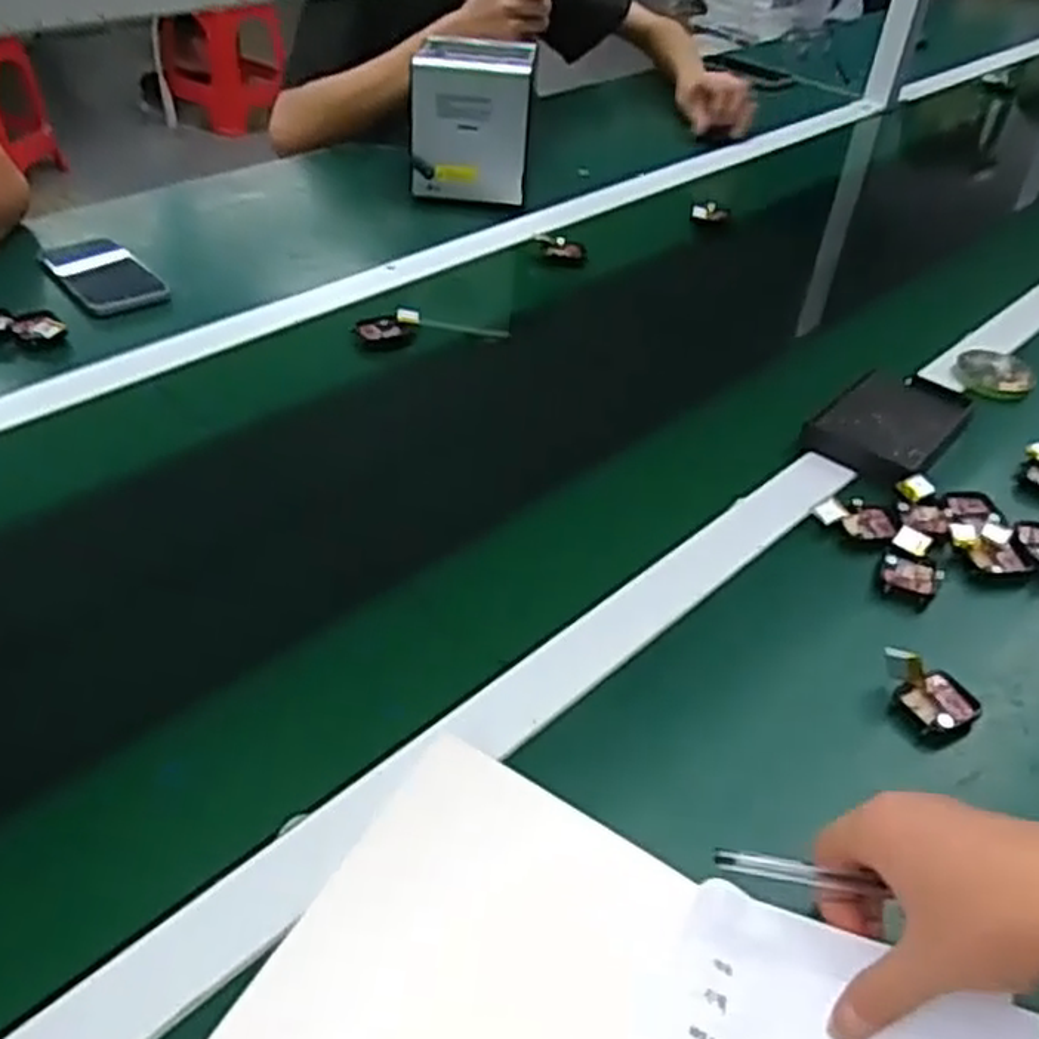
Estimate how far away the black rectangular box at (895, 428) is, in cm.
78.7
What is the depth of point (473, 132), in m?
1.02
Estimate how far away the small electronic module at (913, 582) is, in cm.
65.2
